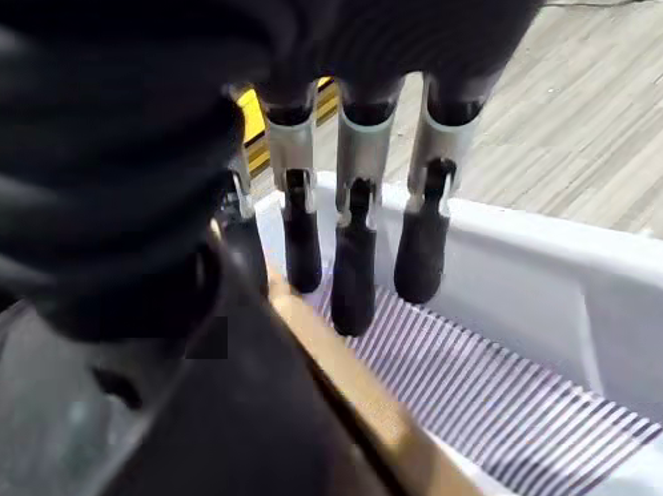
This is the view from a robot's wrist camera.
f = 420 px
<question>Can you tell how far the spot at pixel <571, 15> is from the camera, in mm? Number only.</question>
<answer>1188</answer>
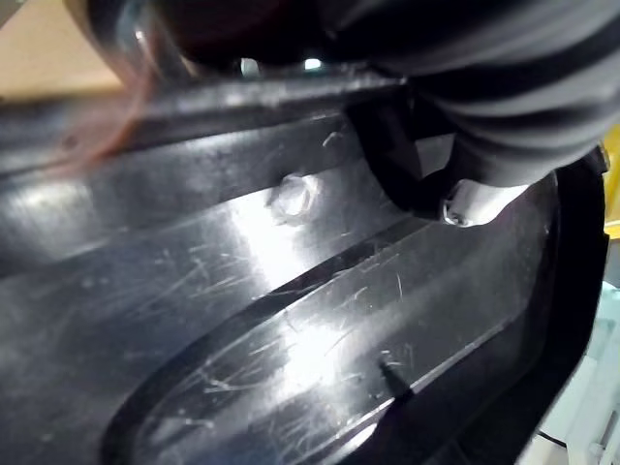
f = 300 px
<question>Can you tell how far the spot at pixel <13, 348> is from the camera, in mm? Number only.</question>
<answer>63</answer>
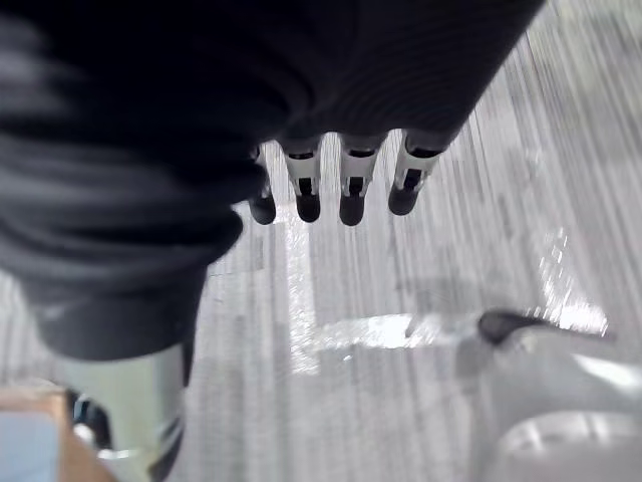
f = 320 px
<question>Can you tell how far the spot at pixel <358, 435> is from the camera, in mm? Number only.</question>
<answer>539</answer>
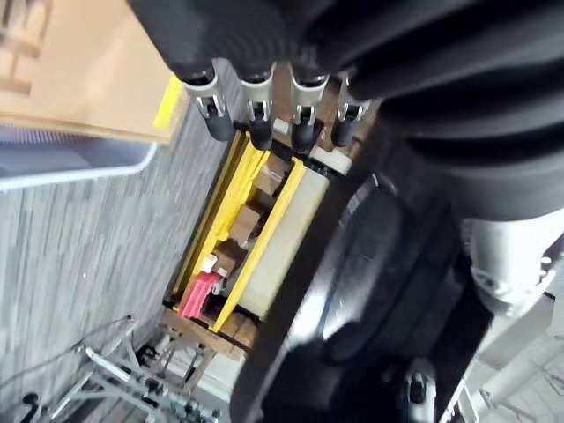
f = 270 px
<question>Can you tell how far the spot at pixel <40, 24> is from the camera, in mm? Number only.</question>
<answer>206</answer>
